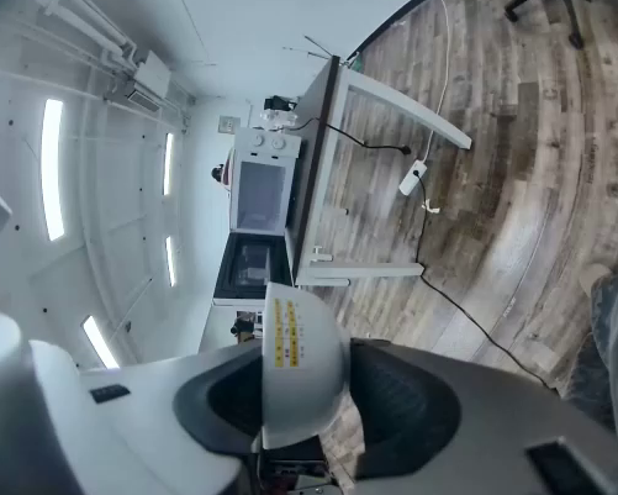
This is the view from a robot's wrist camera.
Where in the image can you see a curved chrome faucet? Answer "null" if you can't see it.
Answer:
null
